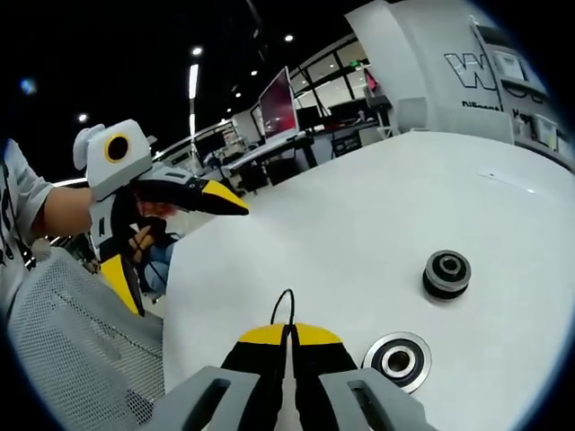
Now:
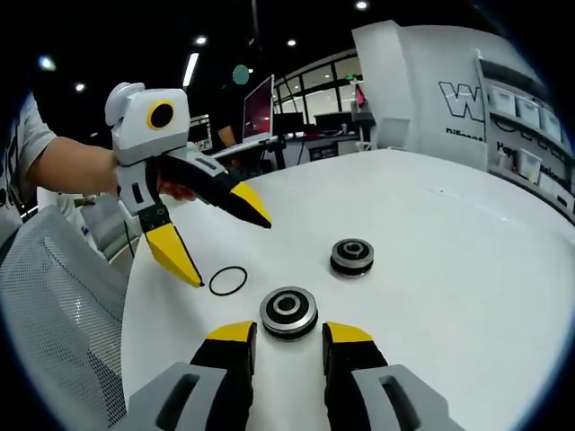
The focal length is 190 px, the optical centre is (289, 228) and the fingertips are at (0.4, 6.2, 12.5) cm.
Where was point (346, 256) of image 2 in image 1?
[443, 276]
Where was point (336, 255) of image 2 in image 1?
[431, 274]
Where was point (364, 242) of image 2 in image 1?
[459, 256]
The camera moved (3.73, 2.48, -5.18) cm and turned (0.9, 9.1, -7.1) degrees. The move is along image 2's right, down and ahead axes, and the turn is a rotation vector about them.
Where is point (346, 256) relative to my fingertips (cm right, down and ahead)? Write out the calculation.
In image 1: (443, 276)
Lens distortion: too large to triangulate
Estimated depth ≈ 17.0 cm
Right of the camera ≈ 5.3 cm
Down from the camera ≈ 2.6 cm
From the fingertips = (right, down, depth) − fingertips = (5.3, 2.6, 17.0) − (0.4, 6.2, 12.5) = (4.9, -3.6, 4.5) cm
Between the fingers? no
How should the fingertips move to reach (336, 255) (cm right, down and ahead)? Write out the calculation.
In image 1: (431, 274)
Lens distortion: too large to triangulate
Estimated depth ≈ 17.3 cm
Right of the camera = (x − centre x) × depth ÷ focal length = (336 − 289) × 17.3 ÷ 190 = 4.3 cm
Down from the camera = (y − centre y) × depth ÷ focal length = (255 − 228) × 17.3 ÷ 190 = 2.5 cm
From the fingertips = (right, down, depth) − fingertips = (4.3, 2.5, 17.3) − (0.4, 6.2, 12.5) = (3.9, -3.7, 4.8) cm
Between the fingers? no
